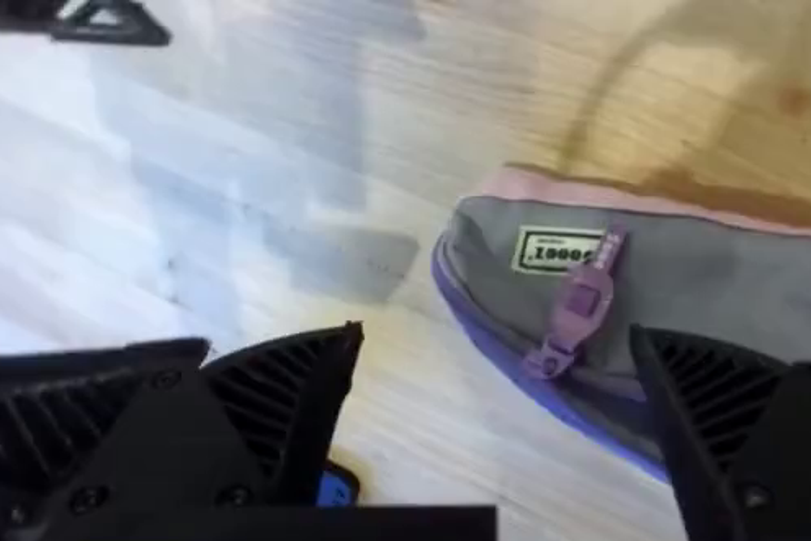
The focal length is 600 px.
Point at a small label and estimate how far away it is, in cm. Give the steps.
Position in the image: (553, 247)
Edge pixels: (516, 248), (594, 253)
Size in pixels = sqrt((594 - 516)^2 + (253 - 248)^2) = 78 px
True size ≈ 3.2 cm
Distance = focal length * true size / size in pixels = 600 * 3.2 / 78 = 24.6 cm
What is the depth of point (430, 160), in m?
0.30
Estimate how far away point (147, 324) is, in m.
0.42
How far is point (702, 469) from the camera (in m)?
0.12
